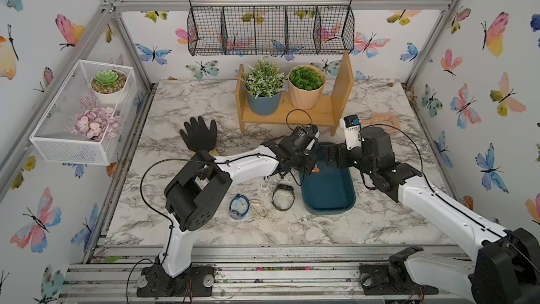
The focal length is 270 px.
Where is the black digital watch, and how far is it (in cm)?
(285, 186), 87.4 cm
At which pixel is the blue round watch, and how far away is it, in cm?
(239, 204), 89.0 cm
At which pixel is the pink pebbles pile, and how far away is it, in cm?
(97, 123), 63.4 cm
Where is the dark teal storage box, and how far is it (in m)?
(337, 195), 0.901 m
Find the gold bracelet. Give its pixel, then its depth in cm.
(254, 202), 87.9 cm
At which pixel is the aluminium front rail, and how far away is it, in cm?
(242, 271), 77.9 cm
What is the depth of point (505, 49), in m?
0.77
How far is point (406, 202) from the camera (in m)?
0.58
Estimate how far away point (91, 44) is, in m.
0.84
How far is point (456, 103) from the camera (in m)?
0.96
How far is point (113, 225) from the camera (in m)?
0.86
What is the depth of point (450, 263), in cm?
55.1
